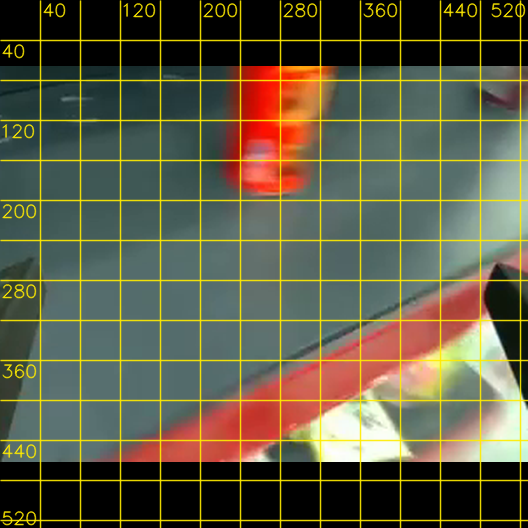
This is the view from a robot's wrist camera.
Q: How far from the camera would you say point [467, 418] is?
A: 848mm.
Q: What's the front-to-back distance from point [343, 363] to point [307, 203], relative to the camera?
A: 109mm.
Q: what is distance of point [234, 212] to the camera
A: 446mm.
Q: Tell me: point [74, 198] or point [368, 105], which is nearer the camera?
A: Point [74, 198].
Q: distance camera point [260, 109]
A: 431mm.
